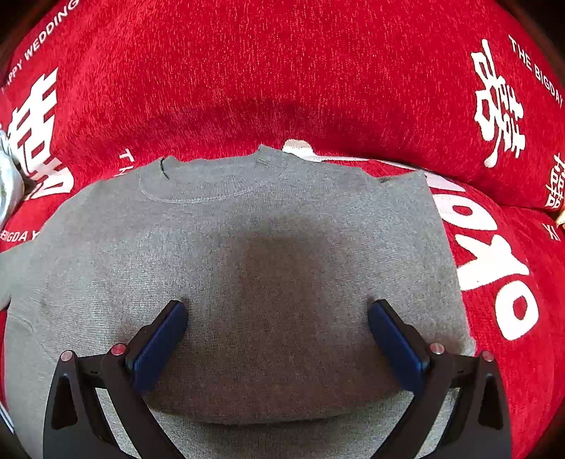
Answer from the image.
<question>Which has the larger distance to the camera, the surface at (345, 113) or the surface at (380, 163)?</question>
<answer>surface at (380, 163)</answer>
<question>Find the little grey sweater. Give the pixel, then the depth in mm.</question>
<answer>(246, 254), 137 millimeters</answer>
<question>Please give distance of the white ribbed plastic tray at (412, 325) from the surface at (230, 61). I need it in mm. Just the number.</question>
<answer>Not in view.</answer>
